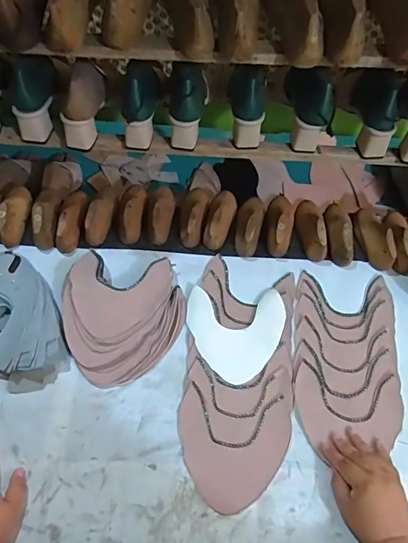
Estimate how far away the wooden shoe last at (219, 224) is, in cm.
80.6
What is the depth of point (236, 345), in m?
0.696
